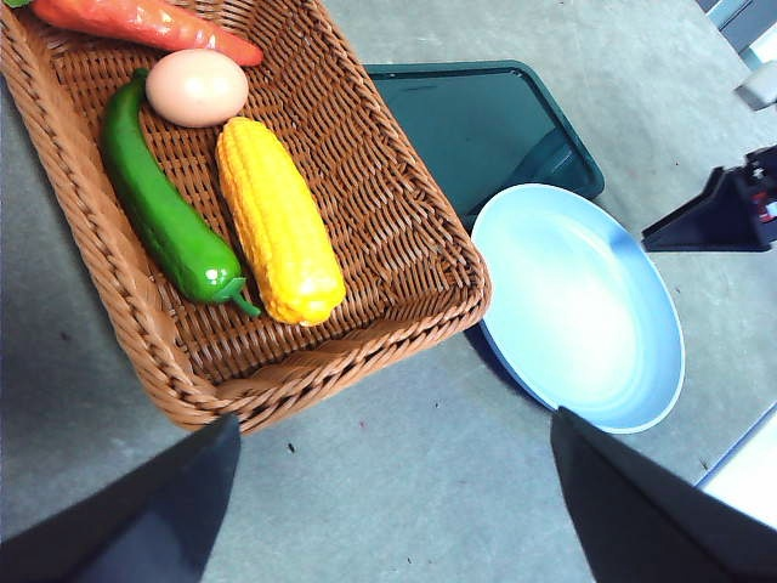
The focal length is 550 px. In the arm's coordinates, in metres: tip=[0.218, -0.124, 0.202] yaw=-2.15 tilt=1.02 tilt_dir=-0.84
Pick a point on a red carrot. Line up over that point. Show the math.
Red carrot: at (154, 23)
Going straight down, the gripper lands at: (253, 560)
Offset right in the picture ≈ -0.109 m
Offset up in the picture ≈ 0.261 m
Picture right, in the arm's axes = (cos(yaw), sin(yaw)) = (cos(-2.15), sin(-2.15)) = (-0.547, -0.837)
Picture up, in the arm's axes = (-sin(yaw), cos(yaw)) = (0.837, -0.547)
Move = offset right · picture right + offset up · picture up = -0.109 · (-0.547, -0.837) + 0.261 · (0.837, -0.547) = (0.278, -0.052) m
Target = tip + move = (0.218, -0.124) + (0.278, -0.052) = (0.496, -0.176) m
Distance to move = √(0.278² + (-0.052)²) = 0.283 m
Already lined up (within 0.02 m)? 0.283 ≥ 0.02, so no
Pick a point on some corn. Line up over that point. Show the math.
Corn: at (282, 231)
Going straight down, the gripper lands at: (253, 560)
Offset right in the picture ≈ -0.019 m, ignoring height (the point only appears right of the landing spot because of the viewpoint)
Offset up in the picture ≈ 0.143 m
Picture right, in the arm's axes = (cos(yaw), sin(yaw)) = (cos(-2.15), sin(-2.15)) = (-0.547, -0.837)
Picture up, in the arm's axes = (-sin(yaw), cos(yaw)) = (0.837, -0.547)
Move = offset right · picture right + offset up · picture up = -0.019 · (-0.547, -0.837) + 0.143 · (0.837, -0.547) = (0.130, -0.062) m
Target = tip + move = (0.218, -0.124) + (0.130, -0.062) = (0.348, -0.186) m
Distance to move = √(0.130² + (-0.062)²) = 0.144 m
Already lined up (within 0.02 m)? 0.144 ≥ 0.02, so no
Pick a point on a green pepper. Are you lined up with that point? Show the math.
Green pepper: at (192, 255)
Going straight down, the gripper lands at: (253, 560)
Offset right in the picture ≈ -0.059 m
Offset up in the picture ≈ 0.126 m
Picture right, in the arm's axes = (cos(yaw), sin(yaw)) = (cos(-2.15), sin(-2.15)) = (-0.547, -0.837)
Picture up, in the arm's axes = (-sin(yaw), cos(yaw)) = (0.837, -0.547)
Move = offset right · picture right + offset up · picture up = -0.059 · (-0.547, -0.837) + 0.126 · (0.837, -0.547) = (0.138, -0.020) m
Target = tip + move = (0.218, -0.124) + (0.138, -0.020) = (0.356, -0.144) m
Distance to move = √(0.138² + (-0.020)²) = 0.139 m
Lined up (within 0.02 m)? 0.139 ≥ 0.02, so no
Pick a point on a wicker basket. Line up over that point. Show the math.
Wicker basket: at (209, 361)
Going straight down, the gripper lands at: (253, 560)
Offset right in the picture ≈ -0.039 m
Offset up in the picture ≈ 0.088 m
Picture right, in the arm's axes = (cos(yaw), sin(yaw)) = (cos(-2.15), sin(-2.15)) = (-0.547, -0.837)
Picture up, in the arm's axes = (-sin(yaw), cos(yaw)) = (0.837, -0.547)
Move = offset right · picture right + offset up · picture up = -0.039 · (-0.547, -0.837) + 0.088 · (0.837, -0.547) = (0.095, -0.015) m
Target = tip + move = (0.218, -0.124) + (0.095, -0.015) = (0.313, -0.139) m
Distance to move = √(0.095² + (-0.015)²) = 0.096 m
Already lined up (within 0.02 m)? 0.096 ≥ 0.02, so no
